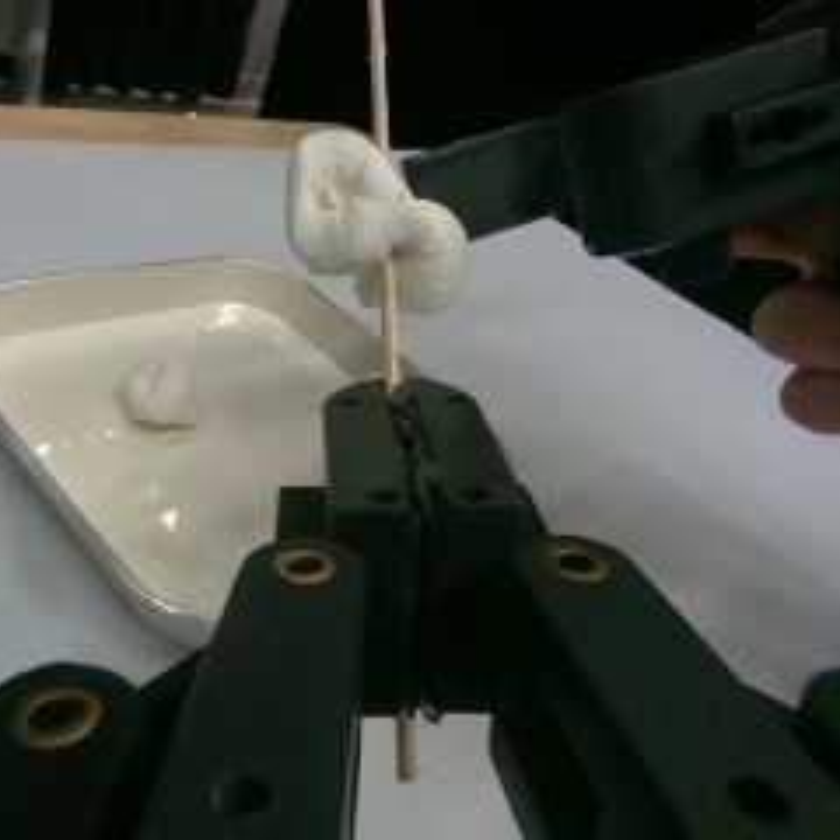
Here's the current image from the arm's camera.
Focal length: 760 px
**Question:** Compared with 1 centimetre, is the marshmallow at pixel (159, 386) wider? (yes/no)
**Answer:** yes

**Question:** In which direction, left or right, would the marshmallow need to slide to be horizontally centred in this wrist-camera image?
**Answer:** right

